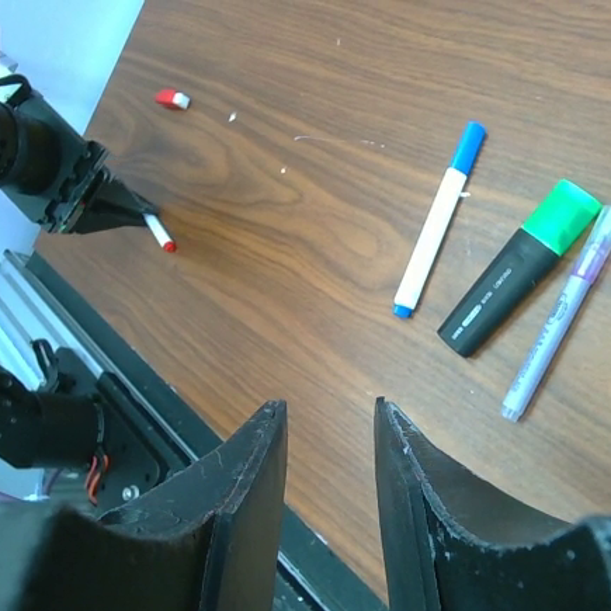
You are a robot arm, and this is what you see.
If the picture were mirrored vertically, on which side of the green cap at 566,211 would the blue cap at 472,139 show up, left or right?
Left

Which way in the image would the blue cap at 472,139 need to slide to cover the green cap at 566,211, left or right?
Right

